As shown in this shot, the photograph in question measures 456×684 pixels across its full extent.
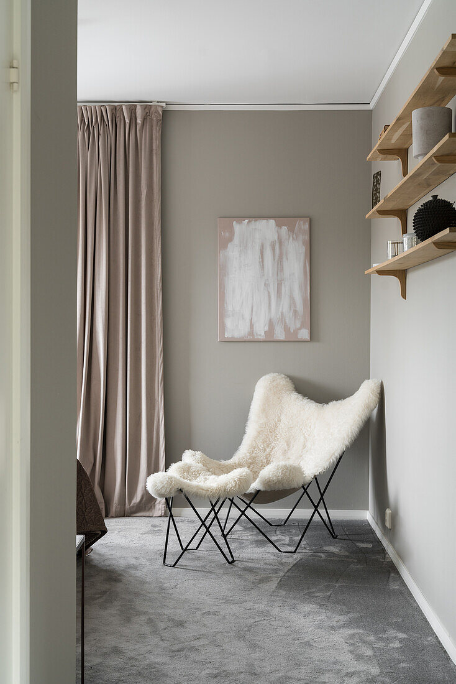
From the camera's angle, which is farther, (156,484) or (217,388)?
(217,388)

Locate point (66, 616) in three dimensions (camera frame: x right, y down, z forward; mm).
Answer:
(-415, 705, 1550)

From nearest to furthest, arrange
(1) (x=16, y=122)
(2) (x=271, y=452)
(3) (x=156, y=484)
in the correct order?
(1) (x=16, y=122) → (3) (x=156, y=484) → (2) (x=271, y=452)

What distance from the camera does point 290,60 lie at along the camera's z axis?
341 centimetres

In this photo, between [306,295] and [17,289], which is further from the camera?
[306,295]

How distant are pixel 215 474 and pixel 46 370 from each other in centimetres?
231

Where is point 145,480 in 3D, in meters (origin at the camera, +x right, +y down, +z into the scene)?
(-0.55, 0.92, 4.00)

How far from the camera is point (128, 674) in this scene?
2.16 meters

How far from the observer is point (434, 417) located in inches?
101

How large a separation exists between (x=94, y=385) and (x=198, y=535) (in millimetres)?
1195

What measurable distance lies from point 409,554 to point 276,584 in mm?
673

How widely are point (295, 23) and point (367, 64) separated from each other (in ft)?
2.22

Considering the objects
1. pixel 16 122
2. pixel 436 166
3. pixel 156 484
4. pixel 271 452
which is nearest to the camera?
pixel 16 122

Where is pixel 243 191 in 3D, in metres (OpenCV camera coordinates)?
(0.10, -1.03, 4.10)

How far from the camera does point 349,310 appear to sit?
409cm

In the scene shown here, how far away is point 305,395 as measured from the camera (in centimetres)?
411

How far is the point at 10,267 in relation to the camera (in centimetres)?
127

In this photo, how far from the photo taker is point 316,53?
3.32 m

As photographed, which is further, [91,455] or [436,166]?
[91,455]

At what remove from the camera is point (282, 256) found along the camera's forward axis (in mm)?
4059

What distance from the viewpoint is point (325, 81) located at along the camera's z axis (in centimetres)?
370

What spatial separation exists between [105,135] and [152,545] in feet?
8.68

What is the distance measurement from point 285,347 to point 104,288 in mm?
1280
